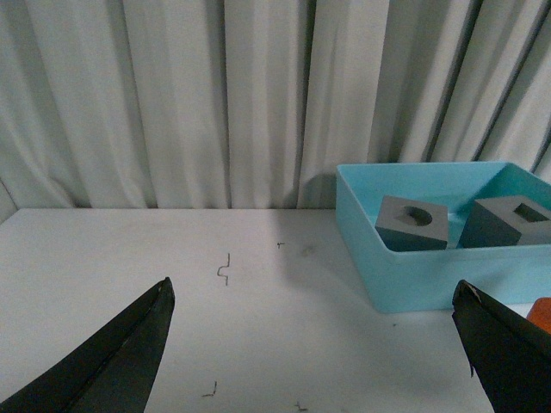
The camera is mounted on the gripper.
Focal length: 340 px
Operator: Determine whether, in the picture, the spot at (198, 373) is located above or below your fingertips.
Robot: The spot at (198, 373) appears below the fingertips in the picture.
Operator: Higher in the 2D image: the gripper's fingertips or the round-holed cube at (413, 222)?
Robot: The round-holed cube at (413, 222) is higher in the 2D image.
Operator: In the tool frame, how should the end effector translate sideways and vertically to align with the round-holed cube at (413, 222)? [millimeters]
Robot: Shift 184 millimeters to the right and 181 millimeters down.
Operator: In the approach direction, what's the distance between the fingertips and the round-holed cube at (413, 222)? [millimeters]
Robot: Roughly 327 millimeters ahead of the tips.
